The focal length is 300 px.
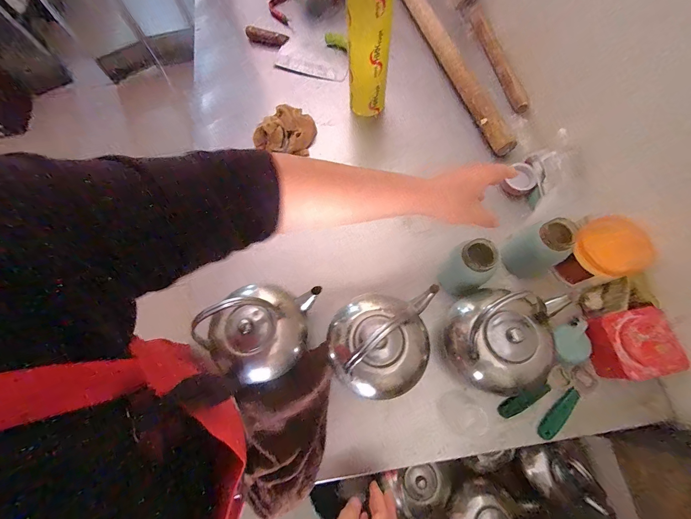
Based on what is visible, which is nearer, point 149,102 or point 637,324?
point 637,324

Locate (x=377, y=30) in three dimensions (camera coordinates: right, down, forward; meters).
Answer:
(0.056, -0.397, 0.515)

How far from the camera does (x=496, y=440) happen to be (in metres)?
0.464

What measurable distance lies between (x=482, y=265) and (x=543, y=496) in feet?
1.897

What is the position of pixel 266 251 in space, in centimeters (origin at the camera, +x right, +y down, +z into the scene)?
(-15.2, -1.6, 57.0)

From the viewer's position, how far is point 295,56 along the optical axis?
75.3 cm

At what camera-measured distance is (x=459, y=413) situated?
48.2 centimetres

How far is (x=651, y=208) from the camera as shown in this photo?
501mm

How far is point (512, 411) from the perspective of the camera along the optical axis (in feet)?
1.551

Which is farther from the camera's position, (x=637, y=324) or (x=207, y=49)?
(x=207, y=49)

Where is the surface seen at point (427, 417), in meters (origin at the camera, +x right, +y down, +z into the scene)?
(0.137, 0.265, 0.498)

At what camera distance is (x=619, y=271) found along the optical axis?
0.465 meters

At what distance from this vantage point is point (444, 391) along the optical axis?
0.500 metres

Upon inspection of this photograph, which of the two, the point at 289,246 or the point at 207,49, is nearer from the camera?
the point at 289,246

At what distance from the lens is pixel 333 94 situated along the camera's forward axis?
0.713m

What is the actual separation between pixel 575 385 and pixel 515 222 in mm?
291

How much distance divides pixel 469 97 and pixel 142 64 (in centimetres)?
169.1

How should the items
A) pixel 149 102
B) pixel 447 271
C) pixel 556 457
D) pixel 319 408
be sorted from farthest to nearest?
pixel 149 102 > pixel 556 457 > pixel 447 271 > pixel 319 408

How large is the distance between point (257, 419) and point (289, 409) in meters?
0.049

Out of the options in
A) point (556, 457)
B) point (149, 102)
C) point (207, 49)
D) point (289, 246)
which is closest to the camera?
point (289, 246)

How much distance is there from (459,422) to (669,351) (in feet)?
1.018

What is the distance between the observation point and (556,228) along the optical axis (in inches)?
18.37

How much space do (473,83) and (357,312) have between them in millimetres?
581
